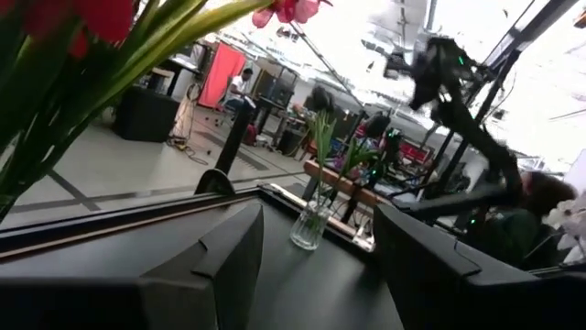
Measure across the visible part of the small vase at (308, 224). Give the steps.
True span ≈ 6.2 cm
Endpoints: (297, 219), (322, 231)
Apparent span = √((322 − 297)² + (231 − 219)²) = 28 px
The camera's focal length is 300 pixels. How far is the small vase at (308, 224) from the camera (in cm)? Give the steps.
Depth = focal length × true span / apparent span = 300 × 6.2 / 28 = 66.4 cm
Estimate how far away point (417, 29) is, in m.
4.617
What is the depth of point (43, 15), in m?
0.079
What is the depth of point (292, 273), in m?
0.511
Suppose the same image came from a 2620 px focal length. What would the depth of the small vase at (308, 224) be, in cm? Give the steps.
Depth = focal length × true span / apparent span = 2620 × 6.2 / 28 = 580.1 cm
